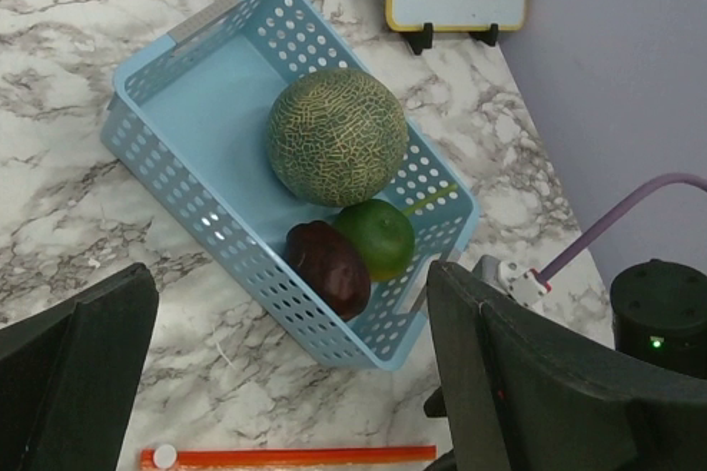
nearest pick (the grey-green netted melon near (335, 123), the blue basket near (195, 95)) = The grey-green netted melon.
width across the grey-green netted melon near (335, 123) = 11.5 cm.
